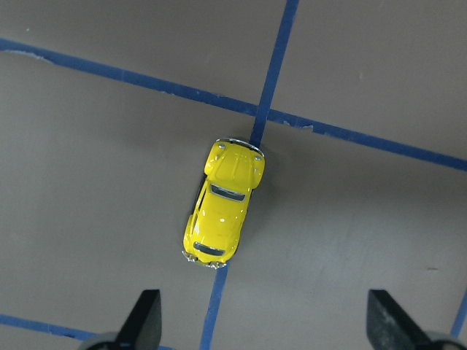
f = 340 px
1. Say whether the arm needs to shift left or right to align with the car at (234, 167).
Left.
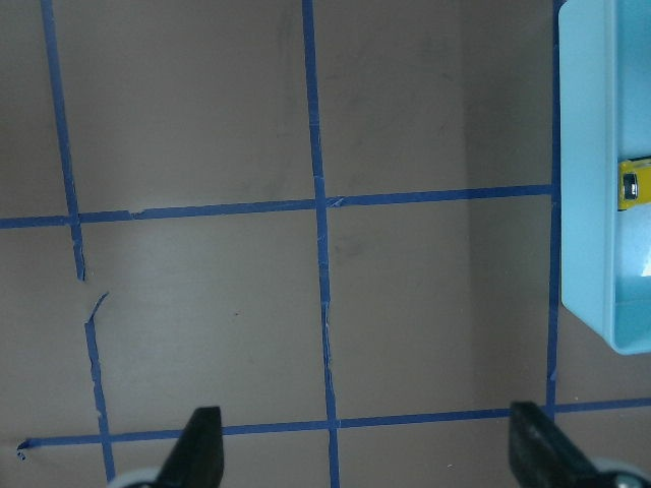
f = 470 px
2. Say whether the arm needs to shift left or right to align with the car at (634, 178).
Right.
